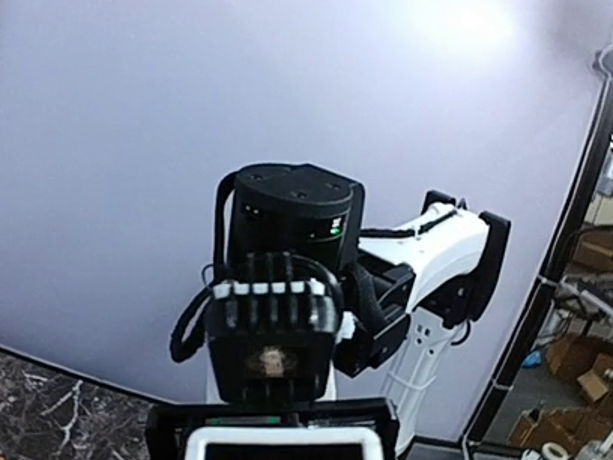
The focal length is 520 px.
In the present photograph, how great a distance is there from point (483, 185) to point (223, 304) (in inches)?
27.97

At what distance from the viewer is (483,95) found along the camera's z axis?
735 mm

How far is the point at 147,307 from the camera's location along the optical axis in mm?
816

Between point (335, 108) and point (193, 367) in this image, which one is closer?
point (335, 108)

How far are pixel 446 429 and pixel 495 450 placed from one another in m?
0.120

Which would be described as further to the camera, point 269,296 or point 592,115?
point 592,115

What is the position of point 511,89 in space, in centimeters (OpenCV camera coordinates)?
(31.6, -21.6, 73.3)

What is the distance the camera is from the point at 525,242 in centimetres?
79.6

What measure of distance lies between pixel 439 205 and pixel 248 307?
40.6 centimetres

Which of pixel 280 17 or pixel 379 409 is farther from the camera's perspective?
pixel 280 17

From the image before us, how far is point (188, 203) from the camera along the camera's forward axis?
2.537 feet

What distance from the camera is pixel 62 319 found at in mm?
819

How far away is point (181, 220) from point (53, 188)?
0.221m

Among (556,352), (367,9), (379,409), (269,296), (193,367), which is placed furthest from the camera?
(556,352)

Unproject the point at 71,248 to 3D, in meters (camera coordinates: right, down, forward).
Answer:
(-0.386, 0.029, 0.788)

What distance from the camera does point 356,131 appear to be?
0.750 meters

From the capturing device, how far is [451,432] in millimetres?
893

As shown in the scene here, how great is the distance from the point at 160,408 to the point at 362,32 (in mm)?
645

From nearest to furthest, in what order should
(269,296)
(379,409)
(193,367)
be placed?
(269,296) < (379,409) < (193,367)

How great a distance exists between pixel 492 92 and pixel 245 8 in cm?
38.7

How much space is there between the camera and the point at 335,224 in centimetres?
23.7

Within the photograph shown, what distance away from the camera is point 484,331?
83.7cm

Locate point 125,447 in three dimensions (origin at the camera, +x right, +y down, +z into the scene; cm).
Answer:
(-25.4, 30.7, 65.4)
